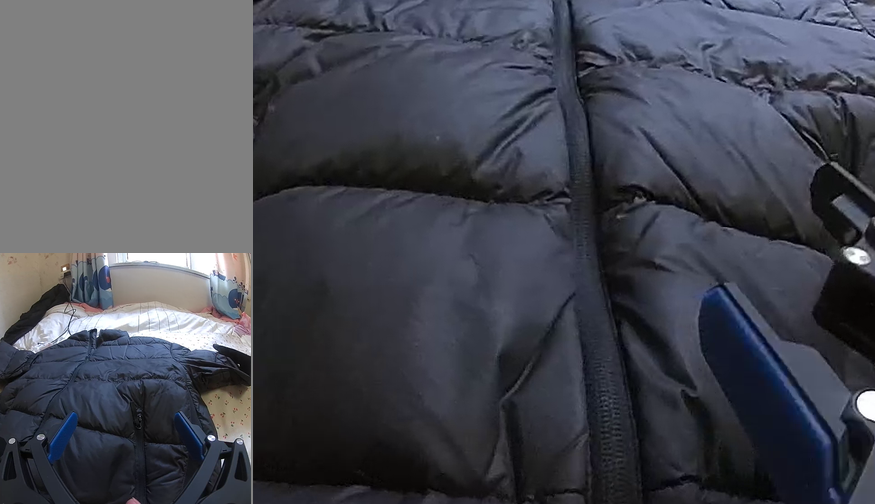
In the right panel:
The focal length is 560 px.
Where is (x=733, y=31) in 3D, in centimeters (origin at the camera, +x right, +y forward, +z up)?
(10.9, 31.0, 12.9)

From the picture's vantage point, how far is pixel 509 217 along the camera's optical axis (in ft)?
0.632

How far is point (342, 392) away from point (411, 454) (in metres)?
0.028

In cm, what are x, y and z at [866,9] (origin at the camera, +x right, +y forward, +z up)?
(25.8, 37.7, 18.1)

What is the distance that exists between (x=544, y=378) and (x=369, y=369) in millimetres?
50

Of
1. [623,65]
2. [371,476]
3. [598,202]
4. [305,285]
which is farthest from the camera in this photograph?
[623,65]

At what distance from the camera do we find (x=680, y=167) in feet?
0.712

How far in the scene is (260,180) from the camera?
0.644 ft

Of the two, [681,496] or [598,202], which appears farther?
[598,202]

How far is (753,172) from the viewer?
0.746 ft

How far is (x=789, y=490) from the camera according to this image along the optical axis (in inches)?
3.28

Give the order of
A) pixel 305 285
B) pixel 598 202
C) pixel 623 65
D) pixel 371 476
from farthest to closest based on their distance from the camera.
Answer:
pixel 623 65, pixel 598 202, pixel 305 285, pixel 371 476

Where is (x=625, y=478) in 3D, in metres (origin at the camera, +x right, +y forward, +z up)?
(0.018, 0.142, -0.062)

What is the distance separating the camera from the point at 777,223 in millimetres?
220

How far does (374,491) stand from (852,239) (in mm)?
149

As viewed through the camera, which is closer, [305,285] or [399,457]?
[399,457]

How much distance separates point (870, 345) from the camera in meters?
0.121

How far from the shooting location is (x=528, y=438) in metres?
0.146

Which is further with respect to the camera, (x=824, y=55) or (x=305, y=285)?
(x=824, y=55)

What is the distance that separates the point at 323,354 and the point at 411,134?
0.098 meters

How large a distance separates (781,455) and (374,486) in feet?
0.350

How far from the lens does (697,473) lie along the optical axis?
143 mm
